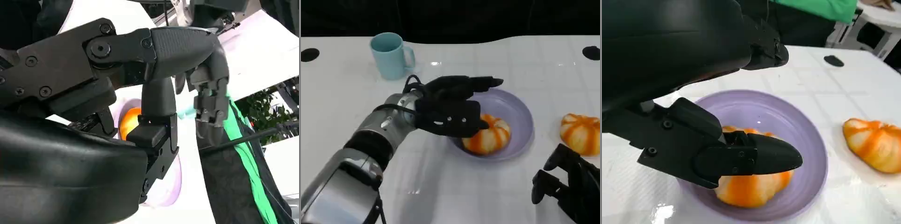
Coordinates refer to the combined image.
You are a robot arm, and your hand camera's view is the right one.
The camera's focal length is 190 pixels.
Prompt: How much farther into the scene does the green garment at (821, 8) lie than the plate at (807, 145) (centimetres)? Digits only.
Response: 38

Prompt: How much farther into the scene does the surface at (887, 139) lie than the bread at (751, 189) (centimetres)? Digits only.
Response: 9

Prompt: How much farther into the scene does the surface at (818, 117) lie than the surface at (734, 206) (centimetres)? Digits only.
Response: 16

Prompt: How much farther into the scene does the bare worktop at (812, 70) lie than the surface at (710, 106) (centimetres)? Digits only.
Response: 19

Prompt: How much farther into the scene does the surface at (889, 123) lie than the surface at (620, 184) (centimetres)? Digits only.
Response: 17

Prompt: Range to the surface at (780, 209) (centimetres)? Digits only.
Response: 20

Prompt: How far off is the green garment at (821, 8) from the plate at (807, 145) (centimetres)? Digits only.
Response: 59

